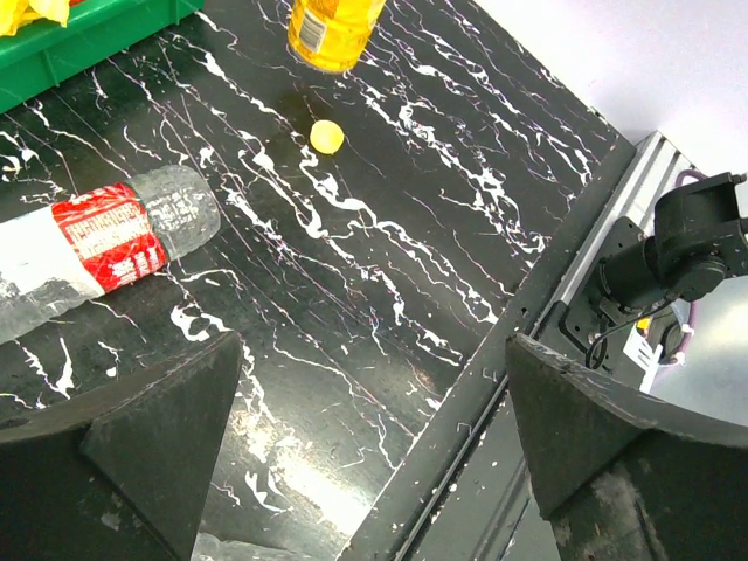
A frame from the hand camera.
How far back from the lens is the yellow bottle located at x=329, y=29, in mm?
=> 369mm
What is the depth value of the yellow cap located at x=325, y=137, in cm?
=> 42.2cm
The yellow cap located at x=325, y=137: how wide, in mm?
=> 30mm
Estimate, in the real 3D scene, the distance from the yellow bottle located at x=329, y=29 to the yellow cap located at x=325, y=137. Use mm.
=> 89mm
